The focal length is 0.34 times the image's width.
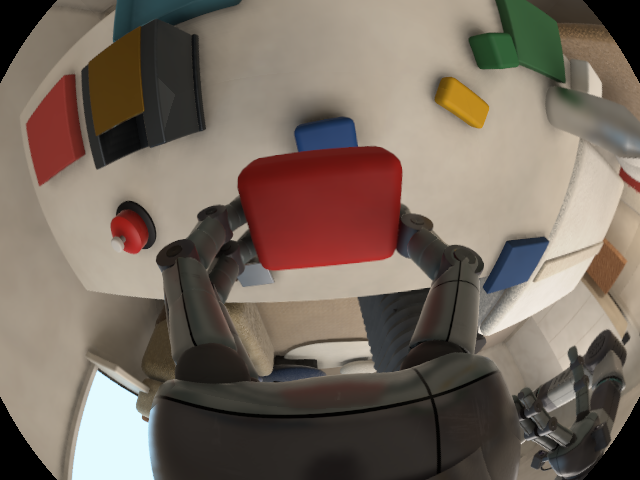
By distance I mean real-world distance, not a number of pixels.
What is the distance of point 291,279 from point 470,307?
0.353 m

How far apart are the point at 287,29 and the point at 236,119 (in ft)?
0.442

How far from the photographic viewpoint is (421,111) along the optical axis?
0.764 feet

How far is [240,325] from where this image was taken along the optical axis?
115.6 cm

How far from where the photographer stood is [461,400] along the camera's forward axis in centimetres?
2.4

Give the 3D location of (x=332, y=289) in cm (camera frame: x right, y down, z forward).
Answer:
(2.4, 9.7, 41.2)

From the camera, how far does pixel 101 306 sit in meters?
0.689

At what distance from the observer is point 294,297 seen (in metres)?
0.419

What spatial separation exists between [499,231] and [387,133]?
1.154ft

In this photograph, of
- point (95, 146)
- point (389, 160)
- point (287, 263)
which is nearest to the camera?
point (389, 160)

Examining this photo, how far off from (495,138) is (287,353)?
7.829 feet

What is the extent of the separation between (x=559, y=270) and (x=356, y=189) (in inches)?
62.98

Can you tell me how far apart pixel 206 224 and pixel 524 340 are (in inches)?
213.74

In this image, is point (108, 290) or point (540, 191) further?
point (108, 290)

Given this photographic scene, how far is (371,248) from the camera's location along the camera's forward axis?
10.8cm

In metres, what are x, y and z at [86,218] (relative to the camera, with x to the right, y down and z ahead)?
(-0.518, -0.048, 0.270)

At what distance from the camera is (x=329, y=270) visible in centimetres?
38.2

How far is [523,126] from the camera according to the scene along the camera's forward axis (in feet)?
0.746

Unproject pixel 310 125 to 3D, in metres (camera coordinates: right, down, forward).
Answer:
(-0.010, -0.122, 0.206)

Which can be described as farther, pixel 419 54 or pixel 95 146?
pixel 419 54

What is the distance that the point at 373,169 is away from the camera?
86 millimetres

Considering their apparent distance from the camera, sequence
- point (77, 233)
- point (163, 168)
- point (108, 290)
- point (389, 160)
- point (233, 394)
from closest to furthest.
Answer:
point (233, 394)
point (389, 160)
point (163, 168)
point (77, 233)
point (108, 290)

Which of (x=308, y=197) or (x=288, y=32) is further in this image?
(x=288, y=32)
